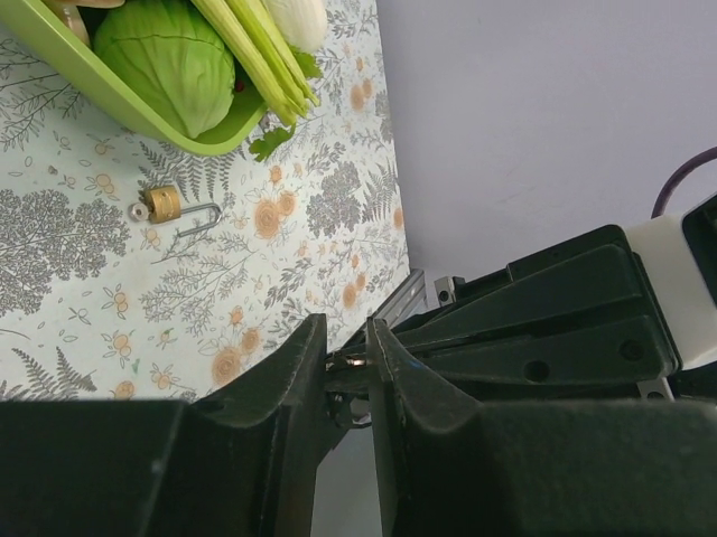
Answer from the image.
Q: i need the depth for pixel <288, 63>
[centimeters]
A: The camera is 36.4 cm from pixel <288, 63>.
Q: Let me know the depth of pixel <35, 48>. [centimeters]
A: Looks like 28.5 cm.
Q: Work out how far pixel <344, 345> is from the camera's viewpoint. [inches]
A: 26.8 in from the camera.
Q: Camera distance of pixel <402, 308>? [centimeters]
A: Roughly 86.3 cm.
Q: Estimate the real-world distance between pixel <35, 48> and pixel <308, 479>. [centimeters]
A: My estimate is 33.7 cm.
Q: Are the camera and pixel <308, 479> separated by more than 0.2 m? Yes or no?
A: no
